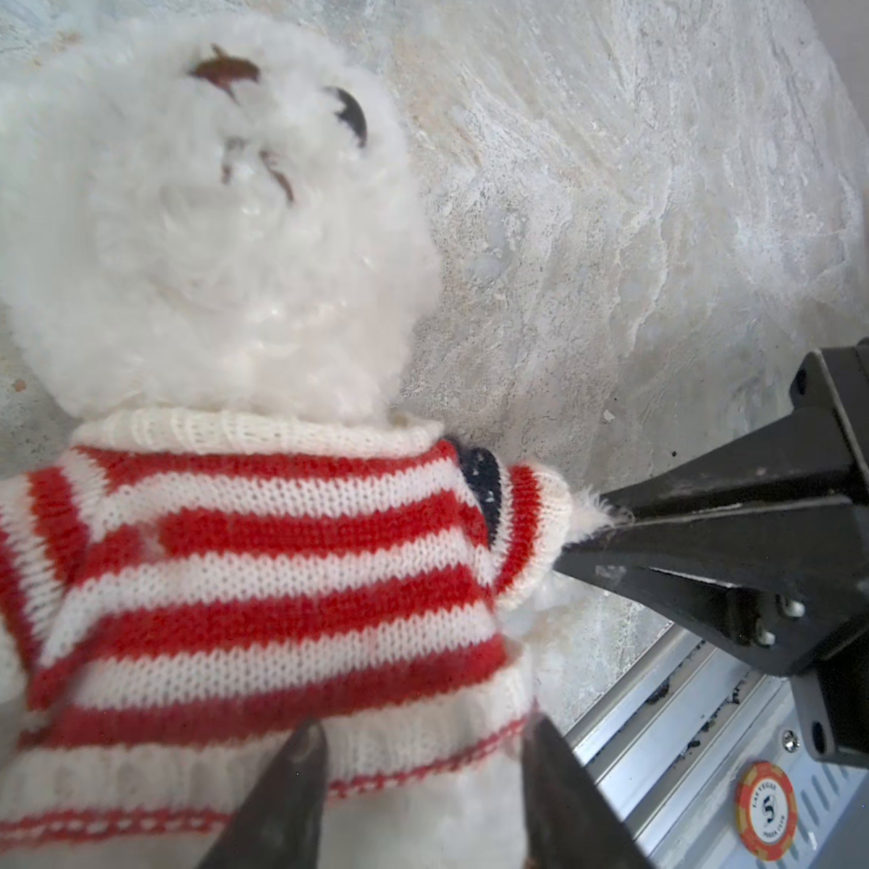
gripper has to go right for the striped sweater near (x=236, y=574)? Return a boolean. False
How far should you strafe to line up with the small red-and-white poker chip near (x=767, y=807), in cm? 17.4 centimetres to the right.
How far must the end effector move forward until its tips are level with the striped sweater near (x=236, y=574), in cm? ~1.7 centimetres.
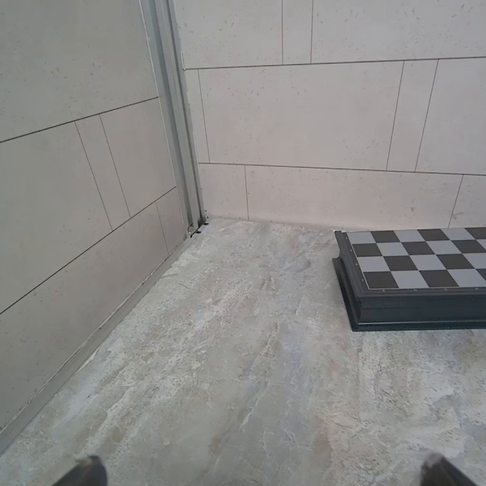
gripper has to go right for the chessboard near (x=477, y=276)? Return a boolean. True
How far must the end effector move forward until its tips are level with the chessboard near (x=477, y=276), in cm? ~22.0 centimetres.
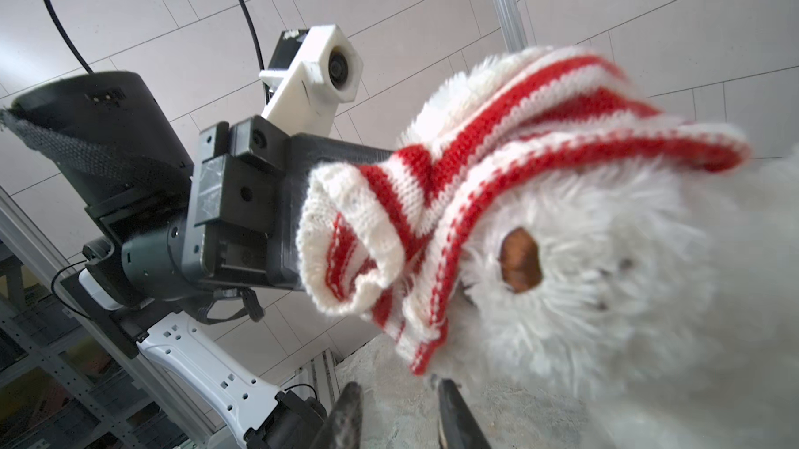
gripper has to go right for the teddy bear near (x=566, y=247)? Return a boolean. True
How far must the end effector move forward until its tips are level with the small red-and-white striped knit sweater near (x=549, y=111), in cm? ~2.1 centimetres.
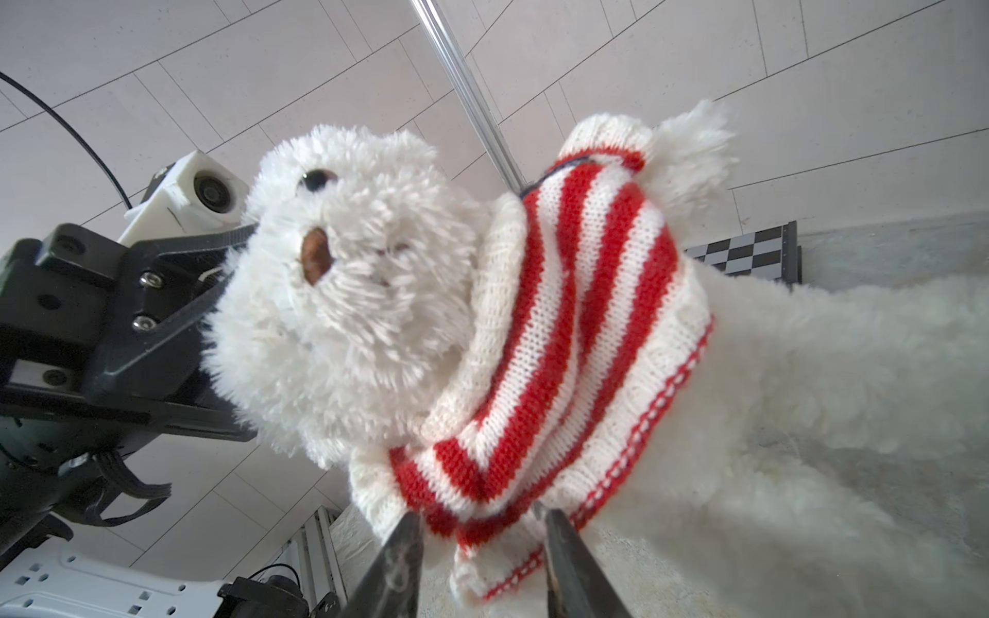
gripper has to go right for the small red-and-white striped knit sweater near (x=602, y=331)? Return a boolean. True
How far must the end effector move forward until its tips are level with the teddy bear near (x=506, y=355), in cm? ~1.9 centimetres.
